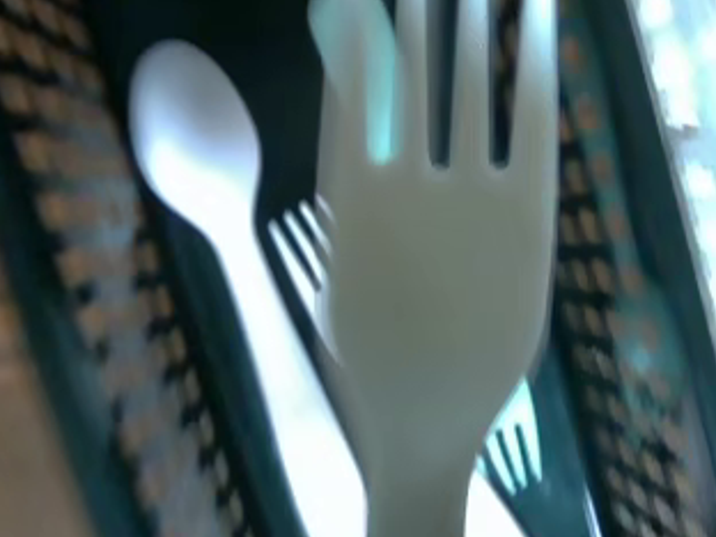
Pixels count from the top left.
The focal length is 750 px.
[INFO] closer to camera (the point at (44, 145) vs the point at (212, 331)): The point at (44, 145)
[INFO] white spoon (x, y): (212, 161)
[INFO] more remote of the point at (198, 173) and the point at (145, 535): The point at (198, 173)
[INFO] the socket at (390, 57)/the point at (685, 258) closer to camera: Not in frame
